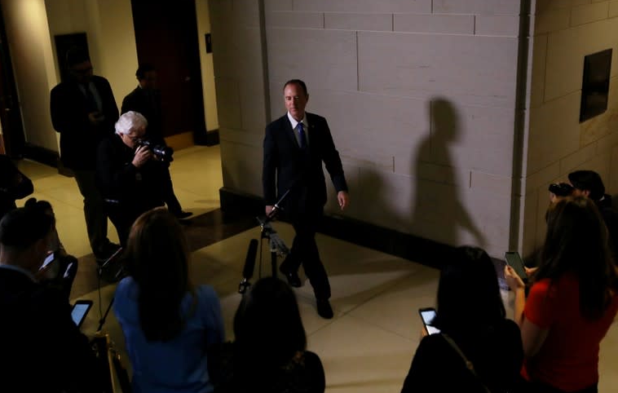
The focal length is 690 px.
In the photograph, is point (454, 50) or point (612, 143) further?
point (612, 143)

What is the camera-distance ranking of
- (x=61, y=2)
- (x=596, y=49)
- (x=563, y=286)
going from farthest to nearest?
(x=61, y=2)
(x=596, y=49)
(x=563, y=286)

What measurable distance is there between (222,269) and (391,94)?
1.91m

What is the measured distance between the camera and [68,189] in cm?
768

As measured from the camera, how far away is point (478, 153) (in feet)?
15.8

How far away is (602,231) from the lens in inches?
90.1

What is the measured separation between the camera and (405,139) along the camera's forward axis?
17.0 ft

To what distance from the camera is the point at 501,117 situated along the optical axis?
15.2ft

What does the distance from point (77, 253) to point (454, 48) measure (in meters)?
3.58

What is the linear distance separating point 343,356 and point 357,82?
222 centimetres

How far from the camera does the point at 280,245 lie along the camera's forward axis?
14.5 feet

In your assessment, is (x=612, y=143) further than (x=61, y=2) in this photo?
No

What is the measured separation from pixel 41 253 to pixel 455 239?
3341mm

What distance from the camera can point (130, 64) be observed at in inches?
321

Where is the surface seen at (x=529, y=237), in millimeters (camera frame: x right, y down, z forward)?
(1567, 293, 4881)

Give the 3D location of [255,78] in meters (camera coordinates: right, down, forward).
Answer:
(-0.47, -1.04, 6.07)

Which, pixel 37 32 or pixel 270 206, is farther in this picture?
pixel 37 32

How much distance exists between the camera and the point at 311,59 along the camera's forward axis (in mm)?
5620

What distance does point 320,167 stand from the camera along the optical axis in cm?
472

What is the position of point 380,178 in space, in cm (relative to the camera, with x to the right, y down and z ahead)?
(57, -15, 547)

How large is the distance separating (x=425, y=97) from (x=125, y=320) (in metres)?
3.27

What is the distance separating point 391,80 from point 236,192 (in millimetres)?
2191

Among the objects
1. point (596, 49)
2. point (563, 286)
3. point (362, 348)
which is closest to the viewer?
point (563, 286)
